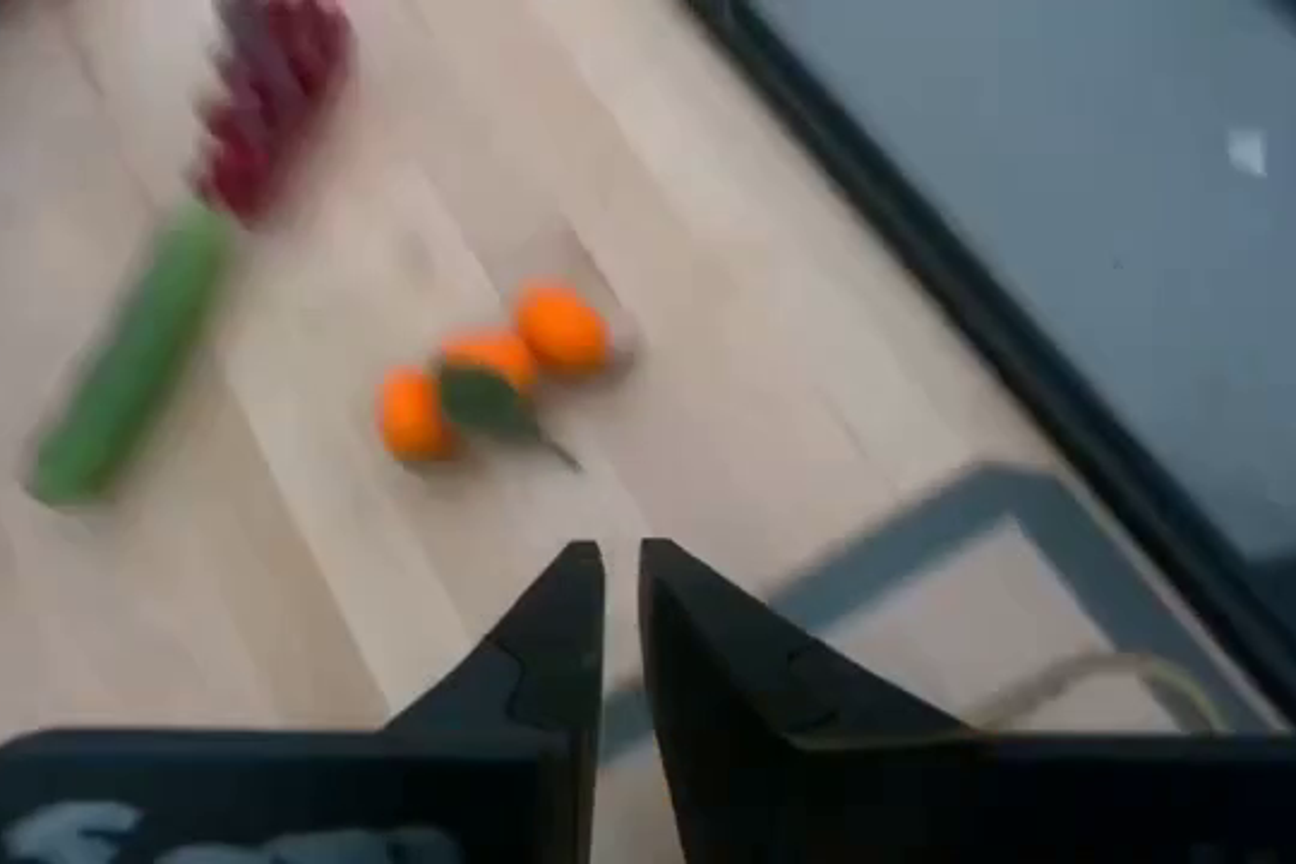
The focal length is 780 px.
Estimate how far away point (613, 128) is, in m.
0.39
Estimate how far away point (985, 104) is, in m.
0.36
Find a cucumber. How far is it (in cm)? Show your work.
Pixel: (92, 440)
Endpoints: (52, 505), (224, 213)
Size in pixels = sqrt((224 - 52)^2 + (505 - 213)^2) = 339 px
Actual size: about 16.4 cm
Distance = focal length * actual size / size in pixels = 780 * 16.4 / 339 = 37.7 cm
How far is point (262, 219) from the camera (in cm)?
41.4
